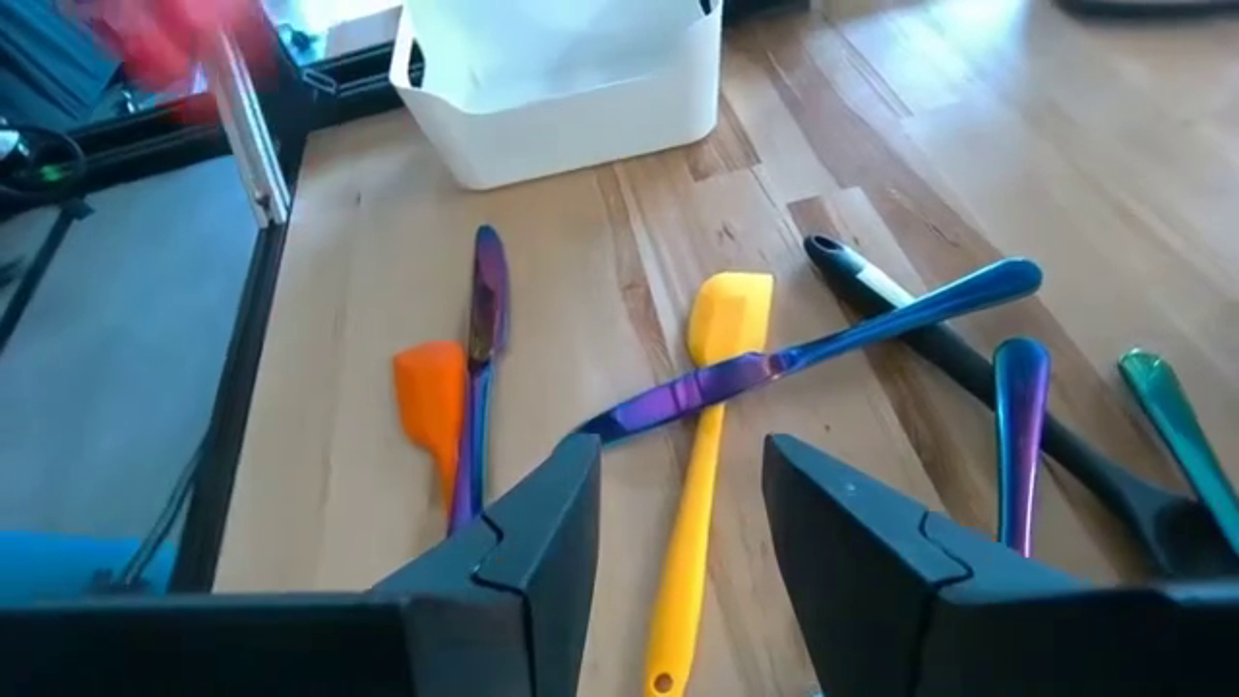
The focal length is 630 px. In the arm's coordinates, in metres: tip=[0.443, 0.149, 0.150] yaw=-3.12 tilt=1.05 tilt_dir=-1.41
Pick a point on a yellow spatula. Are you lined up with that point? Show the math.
Yellow spatula: pixel (707, 419)
Where the gripper would land if it went straight down: (755, 656)
Error right in the picture ≈ -0.009 m
Error up in the picture ≈ 0.096 m
Picture right, in the arm's axes = (cos(yaw), sin(yaw)) = (cos(-3.12), sin(-3.12)) = (-1.000, -0.022)
Picture up, in the arm's axes = (-sin(yaw), cos(yaw)) = (0.022, -1.000)
Move = error right * picture right + error up * picture up = -0.009 * (-1.000, -0.022) + 0.096 * (0.022, -1.000) = (0.011, -0.096) m
Target = tip + move = (0.443, 0.149) + (0.011, -0.096) = (0.454, 0.053) m
Length of the move = sqrt(0.011^2 + (-0.096)^2) = 0.097 m
Lined up (within 0.02 m)? 0.097 >= 0.02, so no
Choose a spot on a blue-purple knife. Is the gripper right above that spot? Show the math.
Blue-purple knife: pixel (833, 349)
Where the gripper would land if it went straight down: (755, 656)
Error right in the picture ≈ 0.051 m
Error up in the picture ≈ 0.121 m
Picture right, in the arm's axes = (cos(yaw), sin(yaw)) = (cos(-3.12), sin(-3.12)) = (-1.000, -0.022)
Picture up, in the arm's axes = (-sin(yaw), cos(yaw)) = (0.022, -1.000)
Move = error right * picture right + error up * picture up = 0.051 * (-1.000, -0.022) + 0.121 * (0.022, -1.000) = (-0.048, -0.122) m
Target = tip + move = (0.443, 0.149) + (-0.048, -0.122) = (0.395, 0.027) m
Length of the move = sqrt((-0.048)^2 + (-0.122)^2) = 0.131 m
Lined up (within 0.02 m)? 0.131 >= 0.02, so no
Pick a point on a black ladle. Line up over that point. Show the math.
Black ladle: pixel (1073, 452)
Where the gripper would land if it went straight down: (755, 656)
Error right in the picture ≈ 0.129 m
Error up in the picture ≈ 0.063 m
Picture right, in the arm's axes = (cos(yaw), sin(yaw)) = (cos(-3.12), sin(-3.12)) = (-1.000, -0.022)
Picture up, in the arm's axes = (-sin(yaw), cos(yaw)) = (0.022, -1.000)
Move = error right * picture right + error up * picture up = 0.129 * (-1.000, -0.022) + 0.063 * (0.022, -1.000) = (-0.128, -0.066) m
Target = tip + move = (0.443, 0.149) + (-0.128, -0.066) = (0.315, 0.083) m
Length of the move = sqrt((-0.128)^2 + (-0.066)^2) = 0.144 m
Lined up already (within 0.02 m)? 0.144 >= 0.02, so no
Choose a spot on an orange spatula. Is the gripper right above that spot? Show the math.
Orange spatula: pixel (430, 395)
Where the gripper would land if it went straight down: (755, 656)
Error right in the picture ≈ -0.147 m
Error up in the picture ≈ 0.124 m
Picture right, in the arm's axes = (cos(yaw), sin(yaw)) = (cos(-3.12), sin(-3.12)) = (-1.000, -0.022)
Picture up, in the arm's axes = (-sin(yaw), cos(yaw)) = (0.022, -1.000)
Move = error right * picture right + error up * picture up = -0.147 * (-1.000, -0.022) + 0.124 * (0.022, -1.000) = (0.150, -0.121) m
Target = tip + move = (0.443, 0.149) + (0.150, -0.121) = (0.593, 0.028) m
Length of the move = sqrt(0.150^2 + (-0.121)^2) = 0.193 m
Lined up (within 0.02 m)? 0.193 >= 0.02, so no
